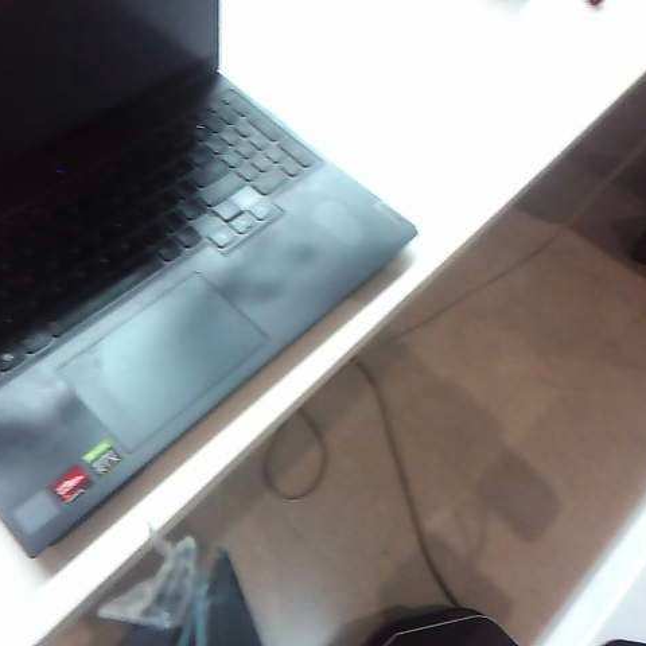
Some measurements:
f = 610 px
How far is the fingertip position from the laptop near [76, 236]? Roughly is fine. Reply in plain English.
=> Around 0.39 metres to the laptop near [76, 236].
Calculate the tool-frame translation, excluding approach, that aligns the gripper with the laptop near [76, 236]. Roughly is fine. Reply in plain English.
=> The gripper should go 0.13 metres left and 0.08 metres down.
